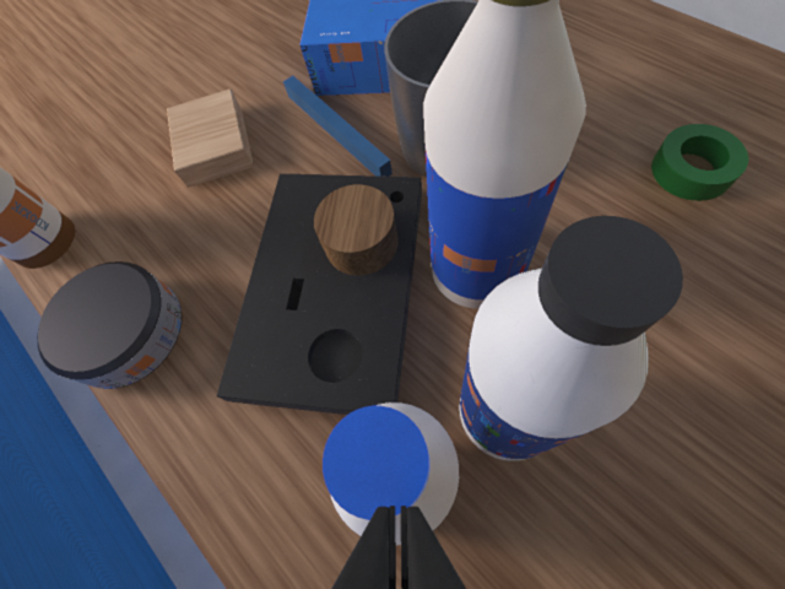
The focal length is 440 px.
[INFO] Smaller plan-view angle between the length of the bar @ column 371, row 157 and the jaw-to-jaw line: 50 deg
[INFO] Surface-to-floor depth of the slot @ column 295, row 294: 1.4 cm
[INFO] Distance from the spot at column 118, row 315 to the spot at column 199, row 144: 15.9 cm
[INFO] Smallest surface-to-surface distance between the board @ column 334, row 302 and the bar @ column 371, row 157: 0.8 cm
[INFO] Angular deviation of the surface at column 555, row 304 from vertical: 0 deg
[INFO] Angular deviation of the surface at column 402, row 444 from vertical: 90 deg
